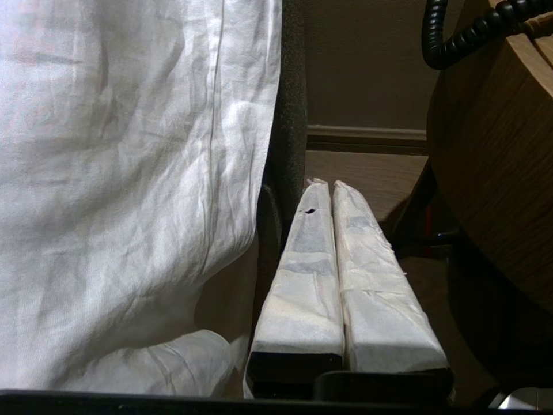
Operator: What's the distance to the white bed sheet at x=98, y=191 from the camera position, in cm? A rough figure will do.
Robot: approx. 17 cm
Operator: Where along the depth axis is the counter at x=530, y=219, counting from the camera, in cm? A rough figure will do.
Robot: approx. 25 cm
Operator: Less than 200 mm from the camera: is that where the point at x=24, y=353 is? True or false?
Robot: true
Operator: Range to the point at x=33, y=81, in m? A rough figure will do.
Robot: approx. 0.15 m
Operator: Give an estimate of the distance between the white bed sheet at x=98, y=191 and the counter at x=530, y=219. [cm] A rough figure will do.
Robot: approx. 27 cm
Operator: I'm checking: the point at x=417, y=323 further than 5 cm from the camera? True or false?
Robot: true
